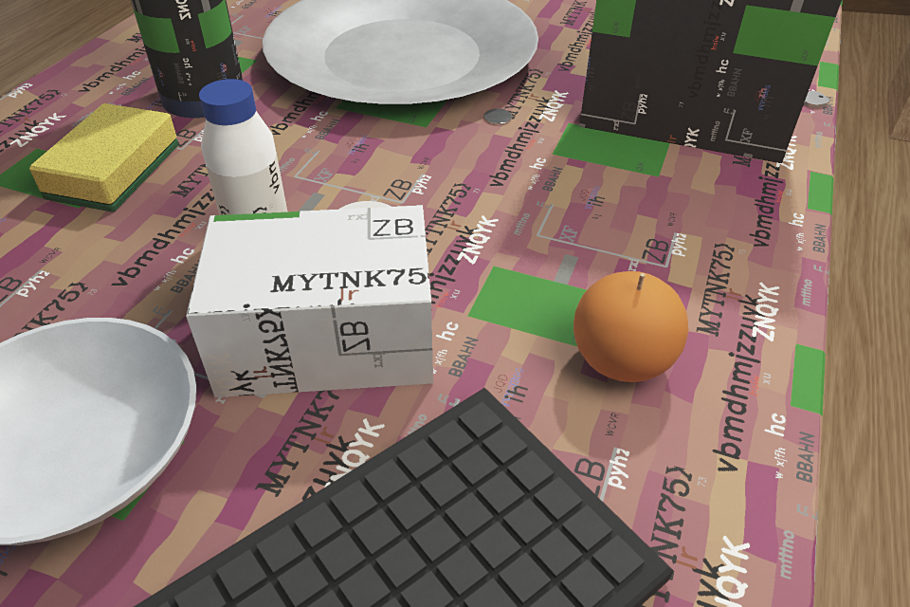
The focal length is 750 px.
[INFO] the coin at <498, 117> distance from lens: 62 cm
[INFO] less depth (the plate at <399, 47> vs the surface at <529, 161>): the surface at <529, 161>
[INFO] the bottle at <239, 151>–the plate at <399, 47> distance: 31 cm
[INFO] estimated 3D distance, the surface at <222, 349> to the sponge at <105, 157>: 23 cm
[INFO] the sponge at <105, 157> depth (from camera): 53 cm
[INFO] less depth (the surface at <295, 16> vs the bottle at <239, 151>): the bottle at <239, 151>
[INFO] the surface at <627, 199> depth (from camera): 54 cm
